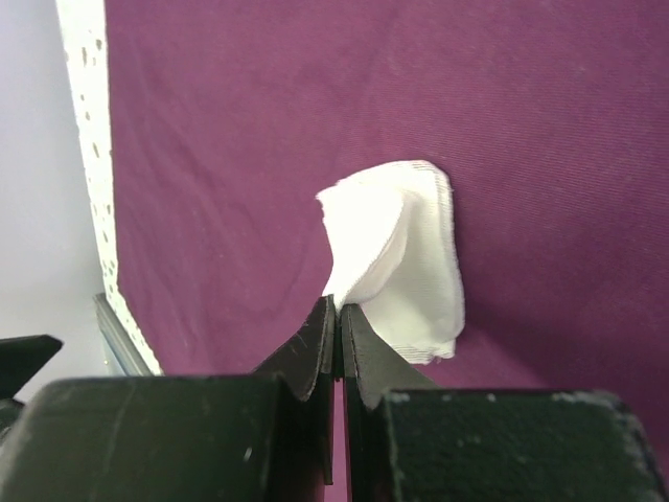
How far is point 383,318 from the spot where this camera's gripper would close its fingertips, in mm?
22

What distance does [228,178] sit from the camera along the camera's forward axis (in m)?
0.253

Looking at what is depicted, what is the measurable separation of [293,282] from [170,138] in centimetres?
16.0

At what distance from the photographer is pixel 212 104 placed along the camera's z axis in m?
0.244

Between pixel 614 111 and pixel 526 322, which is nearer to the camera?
pixel 614 111

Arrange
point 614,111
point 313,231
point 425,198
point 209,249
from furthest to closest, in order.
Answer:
point 209,249
point 313,231
point 425,198
point 614,111

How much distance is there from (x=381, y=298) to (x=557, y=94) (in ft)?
0.292

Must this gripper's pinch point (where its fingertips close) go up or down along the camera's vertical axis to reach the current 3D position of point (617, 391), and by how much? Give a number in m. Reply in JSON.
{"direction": "down", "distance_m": 0.021}

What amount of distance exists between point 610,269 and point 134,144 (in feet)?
1.235

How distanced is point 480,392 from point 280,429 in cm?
1.8

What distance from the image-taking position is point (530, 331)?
13.3cm

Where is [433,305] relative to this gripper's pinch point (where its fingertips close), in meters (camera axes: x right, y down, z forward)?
(0.034, 0.000, 0.000)

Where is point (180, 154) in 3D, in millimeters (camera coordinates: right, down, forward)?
(-118, -75, 296)

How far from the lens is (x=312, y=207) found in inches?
7.83

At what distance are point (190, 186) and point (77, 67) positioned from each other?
0.932ft

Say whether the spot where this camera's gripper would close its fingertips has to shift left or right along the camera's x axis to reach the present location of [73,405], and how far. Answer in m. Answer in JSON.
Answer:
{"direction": "left", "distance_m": 0.020}

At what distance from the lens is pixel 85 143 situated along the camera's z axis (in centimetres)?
50.8

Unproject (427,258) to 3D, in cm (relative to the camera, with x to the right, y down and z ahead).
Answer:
(3.0, 0.0, 14.6)

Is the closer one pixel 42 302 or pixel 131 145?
pixel 131 145

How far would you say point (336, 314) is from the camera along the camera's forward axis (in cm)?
12.6

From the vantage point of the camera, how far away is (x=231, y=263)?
279mm

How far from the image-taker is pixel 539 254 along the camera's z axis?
12.4 cm

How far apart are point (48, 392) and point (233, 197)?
23.1cm

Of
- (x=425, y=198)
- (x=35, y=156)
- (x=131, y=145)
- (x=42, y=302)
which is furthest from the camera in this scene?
(x=42, y=302)

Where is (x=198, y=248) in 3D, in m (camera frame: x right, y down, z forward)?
(-0.112, -0.007, 0.317)

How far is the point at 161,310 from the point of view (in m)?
0.431

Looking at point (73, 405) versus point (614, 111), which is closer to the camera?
point (73, 405)
